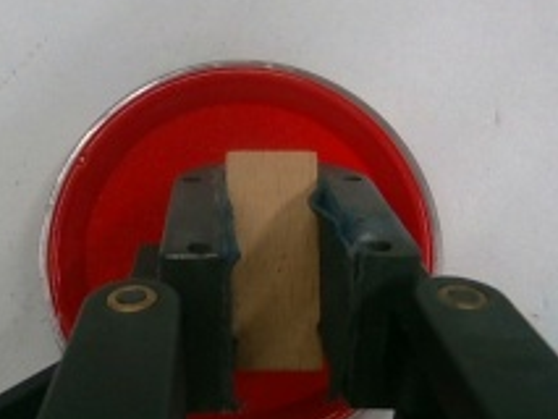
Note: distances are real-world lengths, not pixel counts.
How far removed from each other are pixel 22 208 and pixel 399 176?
8.2 cm

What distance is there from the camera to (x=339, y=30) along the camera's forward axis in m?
0.135

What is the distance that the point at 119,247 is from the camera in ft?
0.365

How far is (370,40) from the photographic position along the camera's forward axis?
0.443ft

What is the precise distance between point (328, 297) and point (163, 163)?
0.157 ft

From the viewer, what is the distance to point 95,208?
0.368 ft

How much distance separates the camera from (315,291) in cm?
9.2

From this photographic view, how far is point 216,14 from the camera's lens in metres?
0.134

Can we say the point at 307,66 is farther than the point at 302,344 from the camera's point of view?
Yes

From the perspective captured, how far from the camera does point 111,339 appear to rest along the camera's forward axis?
0.064m

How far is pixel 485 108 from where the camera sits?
0.134m

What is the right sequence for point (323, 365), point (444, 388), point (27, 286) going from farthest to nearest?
1. point (27, 286)
2. point (323, 365)
3. point (444, 388)

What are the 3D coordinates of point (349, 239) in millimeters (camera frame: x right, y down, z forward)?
(10, 4, 81)

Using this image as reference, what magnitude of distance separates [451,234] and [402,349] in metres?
0.054

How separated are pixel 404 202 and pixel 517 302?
0.037m

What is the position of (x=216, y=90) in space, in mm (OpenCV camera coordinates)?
(-13, -24, 118)

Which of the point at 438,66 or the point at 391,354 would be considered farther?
the point at 438,66

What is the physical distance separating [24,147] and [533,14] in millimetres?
120

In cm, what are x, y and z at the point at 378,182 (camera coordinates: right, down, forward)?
(2.0, -0.5, 11.8)

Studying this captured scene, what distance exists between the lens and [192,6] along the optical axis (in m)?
0.134

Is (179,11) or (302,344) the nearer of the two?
(302,344)

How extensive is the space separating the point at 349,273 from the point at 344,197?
0.016 m

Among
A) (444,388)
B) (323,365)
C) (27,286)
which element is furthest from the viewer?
(27,286)
